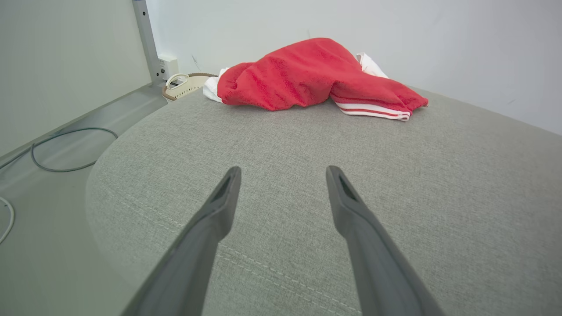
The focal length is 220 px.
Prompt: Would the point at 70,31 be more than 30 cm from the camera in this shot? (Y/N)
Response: Y

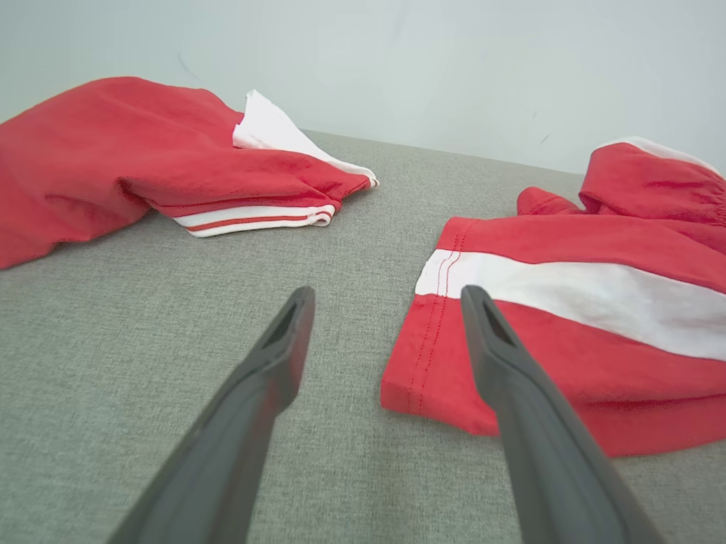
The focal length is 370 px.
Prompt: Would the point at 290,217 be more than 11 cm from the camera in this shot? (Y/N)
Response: Y

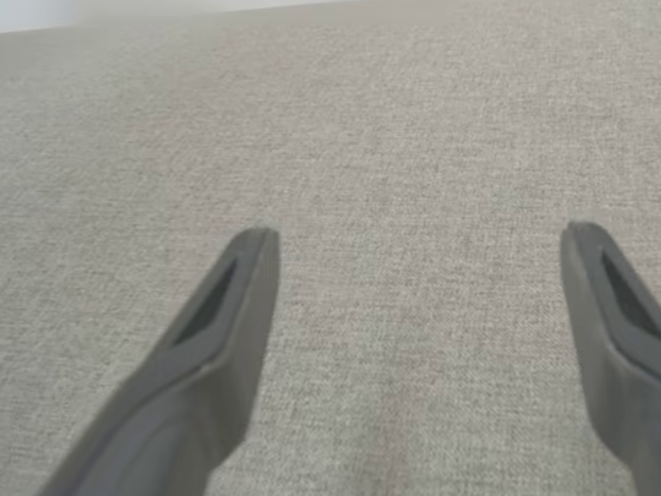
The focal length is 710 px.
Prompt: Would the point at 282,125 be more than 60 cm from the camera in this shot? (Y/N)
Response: N

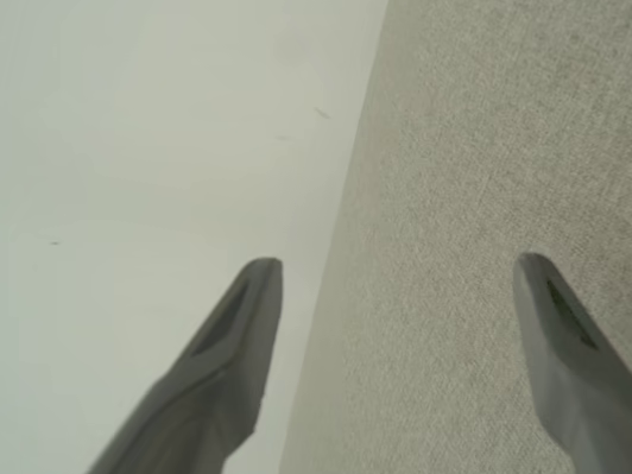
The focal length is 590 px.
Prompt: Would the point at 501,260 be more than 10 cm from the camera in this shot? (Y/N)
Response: Y

